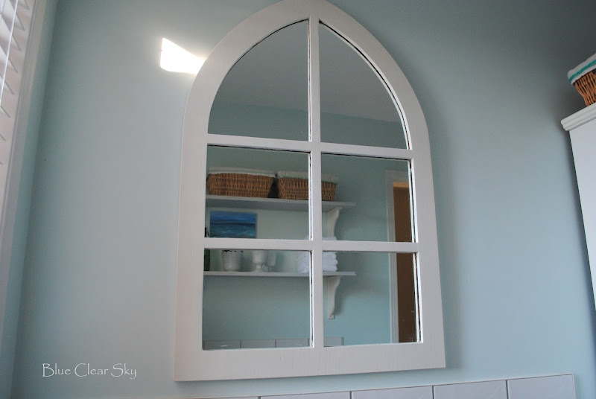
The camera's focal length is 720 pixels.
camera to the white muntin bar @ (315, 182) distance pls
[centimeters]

158.9 centimeters.

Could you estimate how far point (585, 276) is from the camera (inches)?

Point (585, 276) sits about 68.7 inches away.

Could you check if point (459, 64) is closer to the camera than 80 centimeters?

No.

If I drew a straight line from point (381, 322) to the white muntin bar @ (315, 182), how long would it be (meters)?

About 0.335 meters.

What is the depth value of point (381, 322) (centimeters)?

About 156.0 centimeters.

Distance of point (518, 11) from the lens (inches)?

Roughly 74.3 inches.

